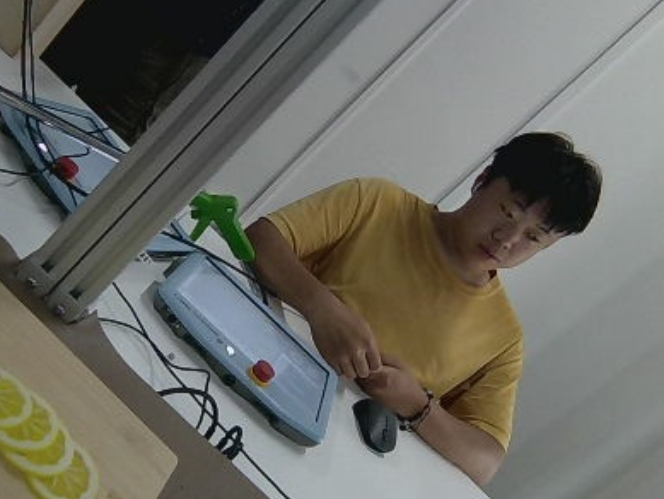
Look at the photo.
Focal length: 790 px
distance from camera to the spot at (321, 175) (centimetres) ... 255
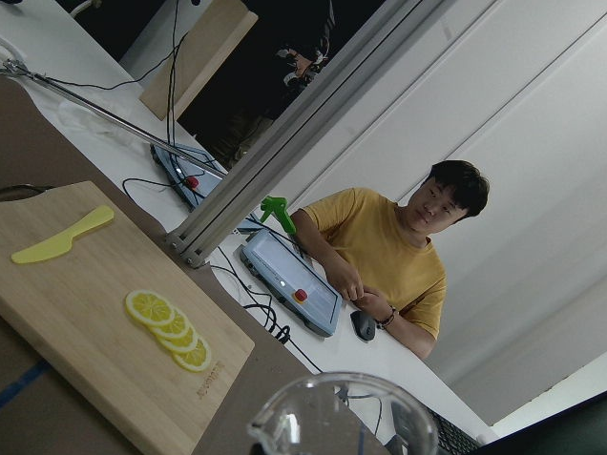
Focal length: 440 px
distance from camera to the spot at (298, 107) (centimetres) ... 58
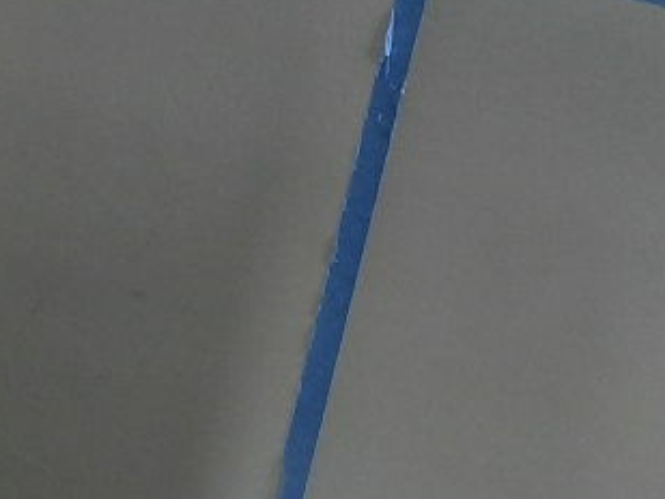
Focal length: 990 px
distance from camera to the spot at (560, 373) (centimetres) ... 33
